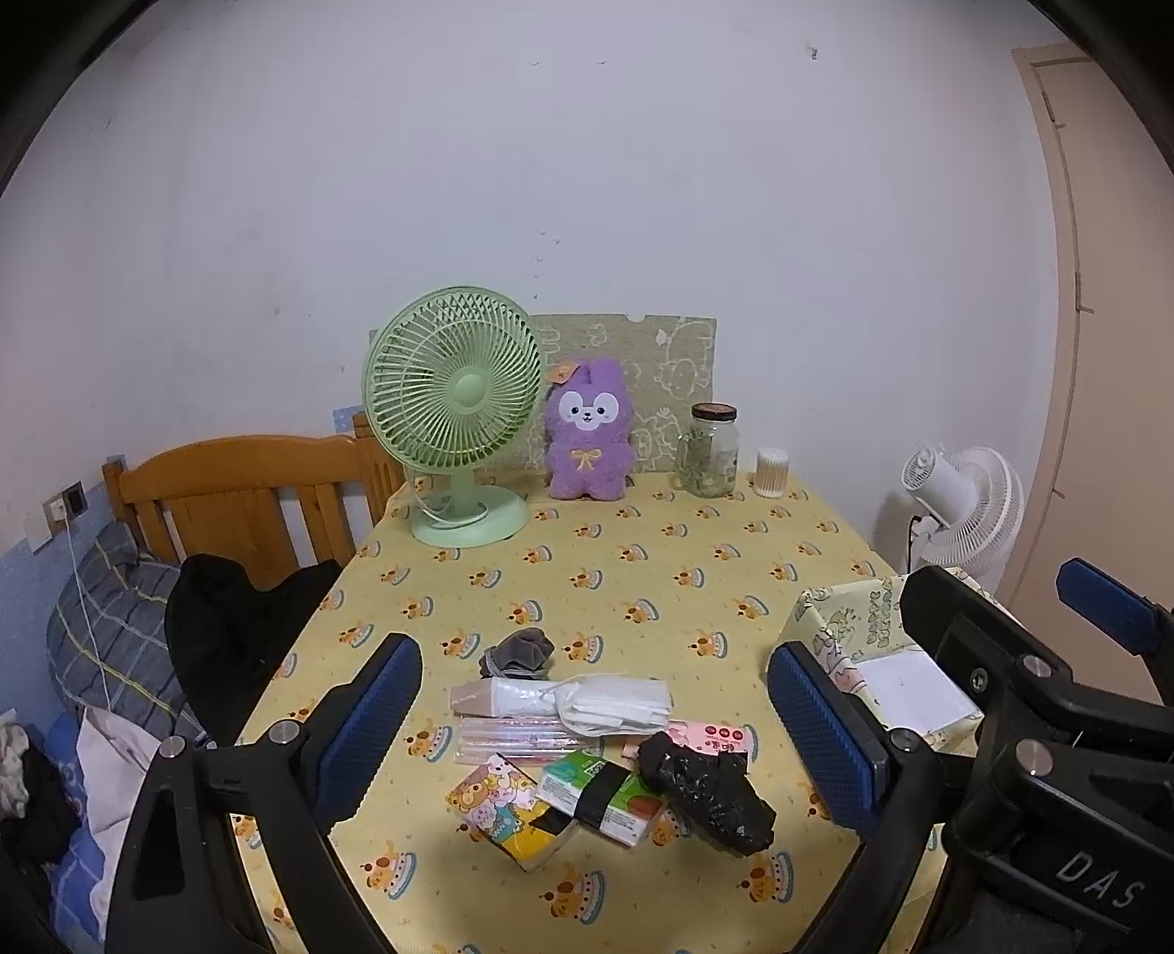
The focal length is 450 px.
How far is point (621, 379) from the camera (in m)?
0.700
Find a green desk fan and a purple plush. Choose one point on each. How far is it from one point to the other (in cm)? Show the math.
Green desk fan: at (454, 369), depth ~ 44.7 cm
Purple plush: at (588, 412), depth ~ 67.3 cm
Offset across the image ~ 14.0 cm
Depth offset = 67.3 - 44.7 = 22.6 cm
Straight-line distance = sqrt(offset across the image**2 + depth offset**2) = sqrt(14.0**2 + 22.6**2) = 26.6 cm
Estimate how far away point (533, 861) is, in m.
0.208
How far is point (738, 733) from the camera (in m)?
0.299
